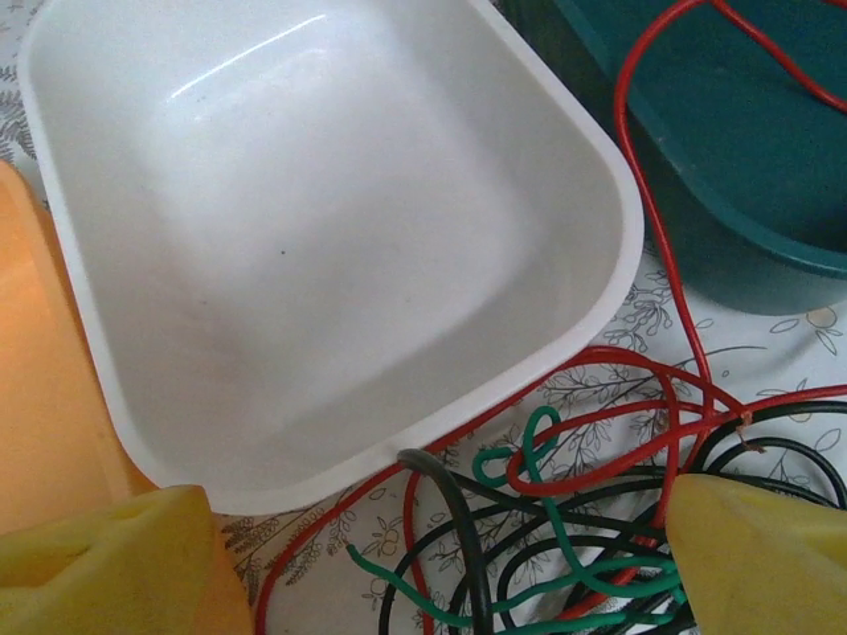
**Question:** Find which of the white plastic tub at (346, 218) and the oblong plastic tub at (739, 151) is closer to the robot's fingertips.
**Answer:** white plastic tub

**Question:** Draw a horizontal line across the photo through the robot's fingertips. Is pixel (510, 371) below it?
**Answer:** no

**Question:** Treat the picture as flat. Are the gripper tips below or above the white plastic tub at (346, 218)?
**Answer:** below

